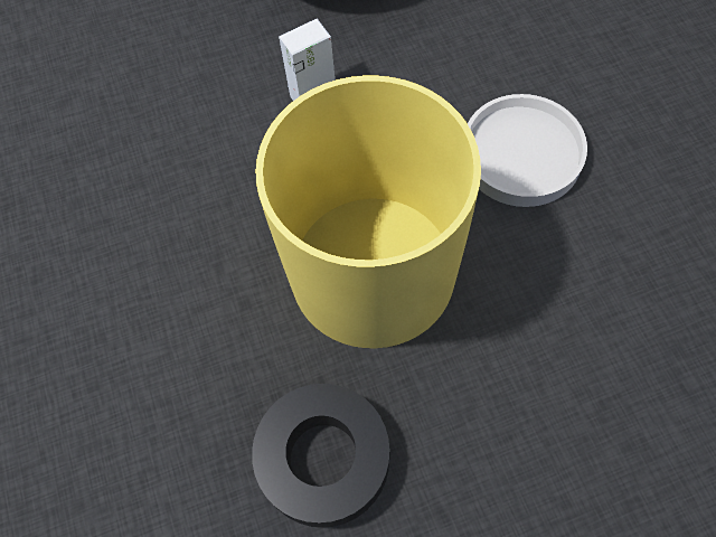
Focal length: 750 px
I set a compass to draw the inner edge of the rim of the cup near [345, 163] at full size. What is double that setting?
Approx. 9 cm
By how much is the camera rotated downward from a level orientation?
Approx. 65 degrees
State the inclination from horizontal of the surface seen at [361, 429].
Approx. 0 degrees
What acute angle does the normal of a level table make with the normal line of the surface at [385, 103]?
Approx. 89 degrees
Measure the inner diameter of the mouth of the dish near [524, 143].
Approx. 6 cm
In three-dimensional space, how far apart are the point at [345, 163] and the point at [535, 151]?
Approx. 12 cm
